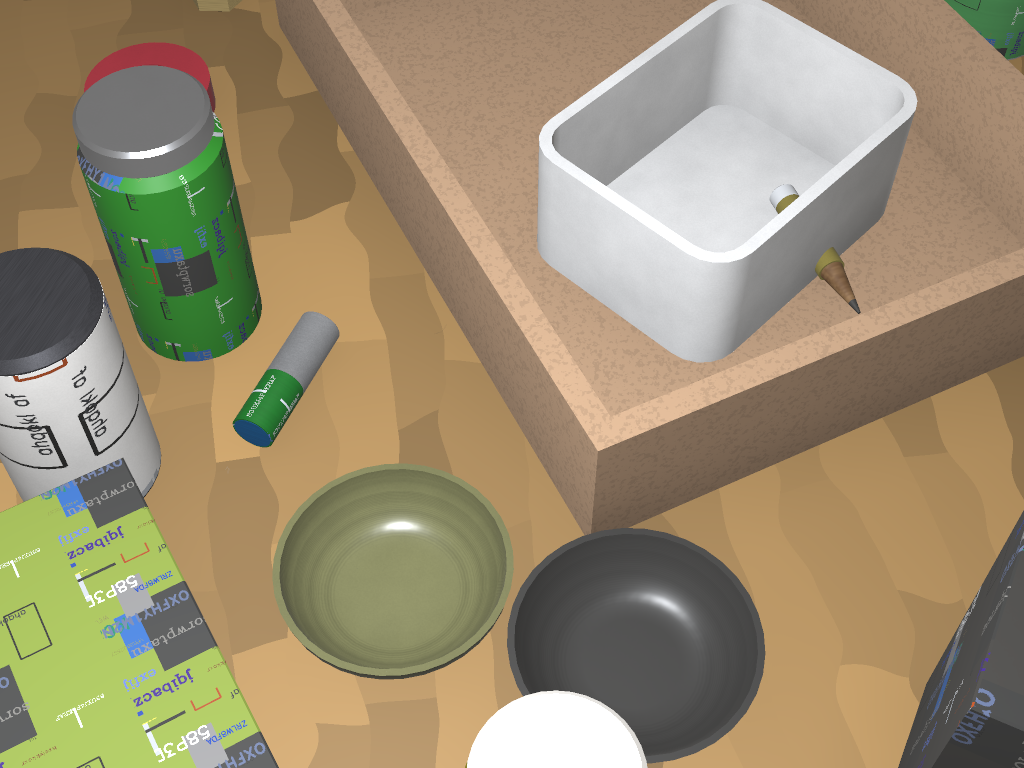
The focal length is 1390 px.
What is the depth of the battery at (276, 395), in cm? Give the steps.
Physical span ≈ 7.3 cm
Endpoints: (247, 441), (326, 317)
Apparent span = √((326 − 247)² + (441 − 317)²) = 147 px
Depth = focal length × physical span ÷ apparent span = 1390 × 7.3 ÷ 147 = 69.0 cm
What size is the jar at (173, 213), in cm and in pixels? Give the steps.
Physical span ≈ 14.6 cm
Endpoints: (125, 69), (220, 355)
Apparent span = √((220 − 125)² + (355 − 69)²) = 301 px
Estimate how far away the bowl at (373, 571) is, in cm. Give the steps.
Physical span ≈ 10.1 cm
Endpoints: (272, 577), (513, 565)
Apparent span = √((513 − 272)² + (577 − 565)²) = 241 px
Depth = focal length × physical span ÷ apparent span = 1390 × 10.1 ÷ 241 = 58.3 cm
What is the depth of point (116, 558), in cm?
54.1
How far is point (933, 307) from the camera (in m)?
0.609
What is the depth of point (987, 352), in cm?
66.5
